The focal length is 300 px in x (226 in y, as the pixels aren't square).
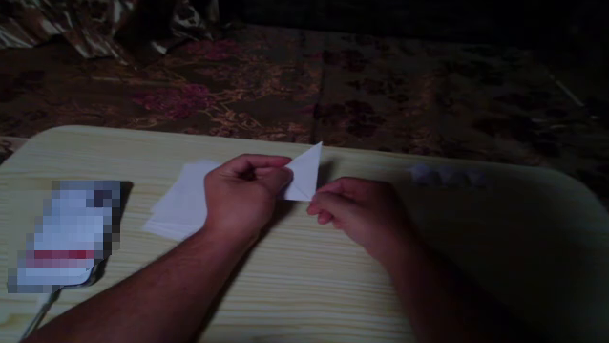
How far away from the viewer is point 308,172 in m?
0.32

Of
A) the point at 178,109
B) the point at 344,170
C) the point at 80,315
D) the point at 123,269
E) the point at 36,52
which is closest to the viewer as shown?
the point at 80,315

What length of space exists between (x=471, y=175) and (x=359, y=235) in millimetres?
257

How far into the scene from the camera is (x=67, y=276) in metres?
0.25

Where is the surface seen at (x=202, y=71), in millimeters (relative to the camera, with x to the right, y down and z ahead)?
(-323, -414, 950)

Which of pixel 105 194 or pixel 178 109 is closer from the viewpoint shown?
pixel 105 194

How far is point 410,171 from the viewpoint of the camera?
437 millimetres

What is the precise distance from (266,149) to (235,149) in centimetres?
4.6

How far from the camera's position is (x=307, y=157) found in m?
0.32

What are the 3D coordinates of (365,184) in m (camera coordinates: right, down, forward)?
(0.059, 0.019, 0.313)

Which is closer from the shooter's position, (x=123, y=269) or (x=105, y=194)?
(x=123, y=269)

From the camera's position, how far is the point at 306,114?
833mm

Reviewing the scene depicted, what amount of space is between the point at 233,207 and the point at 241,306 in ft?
0.41

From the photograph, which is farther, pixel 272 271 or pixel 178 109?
pixel 178 109

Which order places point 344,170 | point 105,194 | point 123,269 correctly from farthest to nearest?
point 344,170, point 105,194, point 123,269

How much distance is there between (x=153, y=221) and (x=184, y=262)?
0.12 metres

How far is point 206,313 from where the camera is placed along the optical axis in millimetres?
242

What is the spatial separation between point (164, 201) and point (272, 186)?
0.15 m

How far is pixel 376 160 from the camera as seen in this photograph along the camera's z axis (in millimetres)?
443

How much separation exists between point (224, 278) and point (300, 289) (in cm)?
8.0

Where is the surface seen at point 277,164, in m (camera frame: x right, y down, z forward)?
(-0.029, -0.009, 0.315)

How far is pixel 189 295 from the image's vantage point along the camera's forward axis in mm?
223

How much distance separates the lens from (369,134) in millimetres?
807
